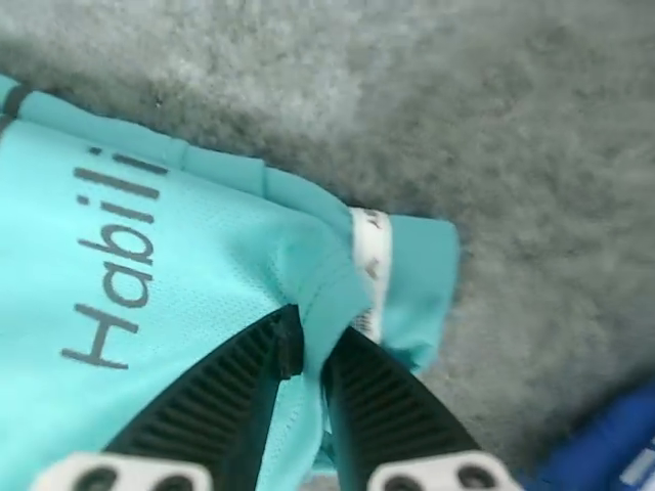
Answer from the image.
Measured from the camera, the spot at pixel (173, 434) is 0.084 m away.
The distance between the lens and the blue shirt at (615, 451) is 0.142 m.
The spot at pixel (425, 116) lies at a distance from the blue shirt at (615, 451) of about 0.118 m.
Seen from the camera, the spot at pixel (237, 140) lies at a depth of 0.123 m.
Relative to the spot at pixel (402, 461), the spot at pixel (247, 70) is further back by 0.037 m.
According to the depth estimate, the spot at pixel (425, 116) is 0.120 m from the camera.
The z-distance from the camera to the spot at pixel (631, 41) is 0.111 m.
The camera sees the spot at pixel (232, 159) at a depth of 0.120 m.
